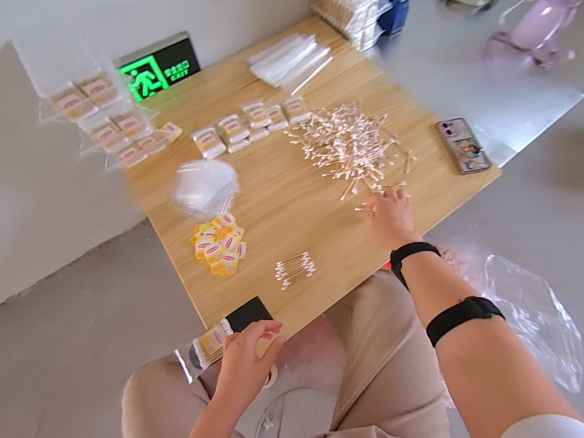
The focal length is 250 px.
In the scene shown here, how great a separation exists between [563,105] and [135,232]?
1.60 m

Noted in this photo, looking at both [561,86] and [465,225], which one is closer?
[561,86]

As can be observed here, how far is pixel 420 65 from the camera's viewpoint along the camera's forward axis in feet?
3.67

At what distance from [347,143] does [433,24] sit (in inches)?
33.33

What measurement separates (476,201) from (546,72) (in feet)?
1.55

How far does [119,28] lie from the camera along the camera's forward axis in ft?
1.86

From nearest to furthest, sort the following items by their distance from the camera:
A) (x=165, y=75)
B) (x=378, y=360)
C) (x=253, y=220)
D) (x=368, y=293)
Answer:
1. (x=378, y=360)
2. (x=368, y=293)
3. (x=253, y=220)
4. (x=165, y=75)

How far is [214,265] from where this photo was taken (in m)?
0.55

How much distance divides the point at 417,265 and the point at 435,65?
1.10m

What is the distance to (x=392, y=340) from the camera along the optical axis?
0.45 metres

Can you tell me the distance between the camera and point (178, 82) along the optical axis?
751 mm

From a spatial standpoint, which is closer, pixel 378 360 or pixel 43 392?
pixel 378 360

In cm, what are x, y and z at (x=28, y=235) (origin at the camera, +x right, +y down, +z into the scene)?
(-108.1, 6.6, 102.6)

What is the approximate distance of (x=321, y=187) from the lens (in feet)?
2.04

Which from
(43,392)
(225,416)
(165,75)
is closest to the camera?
(225,416)

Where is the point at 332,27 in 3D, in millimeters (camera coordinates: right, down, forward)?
(132, -630, 820)

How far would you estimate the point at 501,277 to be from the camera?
2.662 feet

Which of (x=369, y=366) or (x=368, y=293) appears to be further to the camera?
(x=368, y=293)

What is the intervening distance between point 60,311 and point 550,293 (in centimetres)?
170.9

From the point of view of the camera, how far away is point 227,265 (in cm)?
55.2

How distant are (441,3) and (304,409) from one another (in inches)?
62.07

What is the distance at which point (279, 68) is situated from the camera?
718 mm

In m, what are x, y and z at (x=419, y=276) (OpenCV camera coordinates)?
(0.185, 0.083, 0.363)
